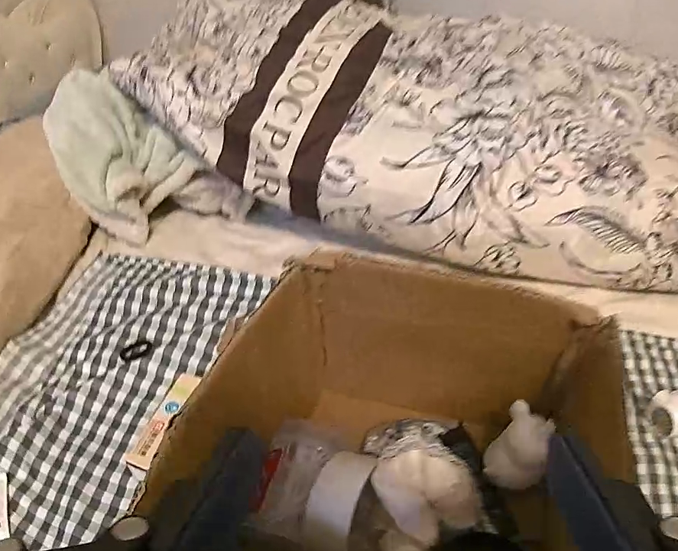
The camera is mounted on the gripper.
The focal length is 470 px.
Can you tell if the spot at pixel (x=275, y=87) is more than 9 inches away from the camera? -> yes
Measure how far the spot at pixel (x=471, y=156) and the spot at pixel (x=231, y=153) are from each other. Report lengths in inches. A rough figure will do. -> around 11 inches
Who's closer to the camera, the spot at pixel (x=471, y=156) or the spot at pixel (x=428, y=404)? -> the spot at pixel (x=428, y=404)
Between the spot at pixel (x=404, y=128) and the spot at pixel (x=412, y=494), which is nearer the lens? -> the spot at pixel (x=412, y=494)
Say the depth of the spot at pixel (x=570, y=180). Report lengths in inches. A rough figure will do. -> around 19 inches
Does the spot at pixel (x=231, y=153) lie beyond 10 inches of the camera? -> yes
